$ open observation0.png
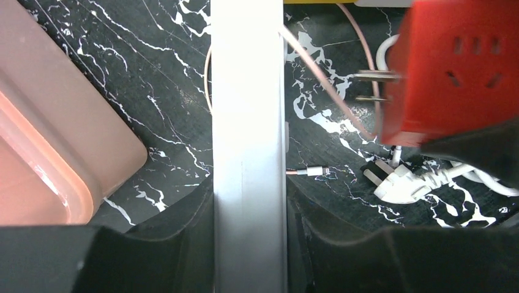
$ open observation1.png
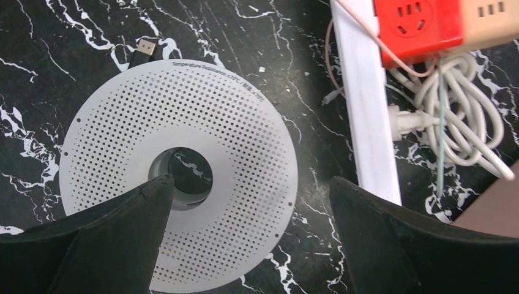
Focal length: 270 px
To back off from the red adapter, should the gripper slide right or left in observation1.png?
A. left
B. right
A. left
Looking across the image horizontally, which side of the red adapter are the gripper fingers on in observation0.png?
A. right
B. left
B. left
